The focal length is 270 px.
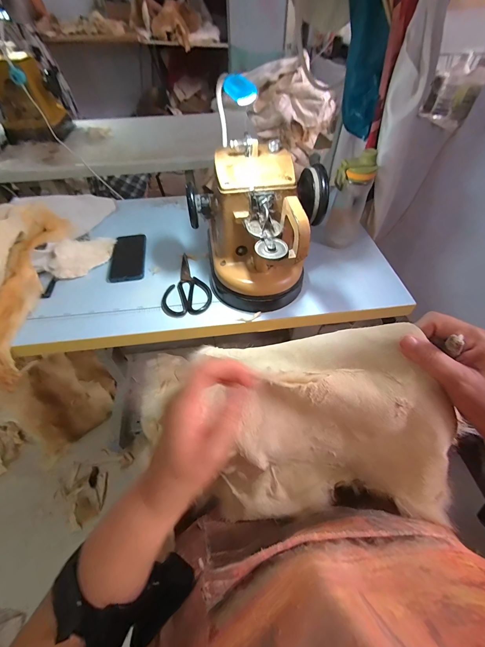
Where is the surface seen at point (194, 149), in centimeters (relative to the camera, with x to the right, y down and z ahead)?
(-21.6, -78.8, 122.7)

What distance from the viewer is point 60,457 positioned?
1.028m

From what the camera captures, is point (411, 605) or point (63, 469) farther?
point (63, 469)

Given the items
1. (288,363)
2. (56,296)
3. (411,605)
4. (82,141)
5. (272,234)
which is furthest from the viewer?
(82,141)

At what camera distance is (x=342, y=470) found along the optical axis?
13.51 inches

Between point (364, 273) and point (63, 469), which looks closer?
point (364, 273)

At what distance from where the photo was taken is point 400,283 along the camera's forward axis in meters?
0.609

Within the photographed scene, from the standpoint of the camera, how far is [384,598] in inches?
7.38

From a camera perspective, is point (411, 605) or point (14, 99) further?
point (14, 99)

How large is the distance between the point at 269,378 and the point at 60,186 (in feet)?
3.952

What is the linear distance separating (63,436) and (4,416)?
272mm

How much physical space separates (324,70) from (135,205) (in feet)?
5.831

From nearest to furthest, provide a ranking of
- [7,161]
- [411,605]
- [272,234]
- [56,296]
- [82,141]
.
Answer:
[411,605]
[272,234]
[56,296]
[7,161]
[82,141]

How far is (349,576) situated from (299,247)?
375 millimetres

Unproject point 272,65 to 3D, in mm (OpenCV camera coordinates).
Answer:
(151, -1309, 1373)

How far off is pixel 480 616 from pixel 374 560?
0.063 meters

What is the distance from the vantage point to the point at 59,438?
1.063 m

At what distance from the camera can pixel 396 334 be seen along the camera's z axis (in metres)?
0.284

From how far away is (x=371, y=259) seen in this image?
0.657 m

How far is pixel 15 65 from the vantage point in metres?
0.908

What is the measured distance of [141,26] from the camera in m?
1.806

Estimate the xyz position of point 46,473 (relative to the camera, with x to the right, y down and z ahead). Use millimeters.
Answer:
(-715, 546, 986)

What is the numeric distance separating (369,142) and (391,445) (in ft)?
2.029
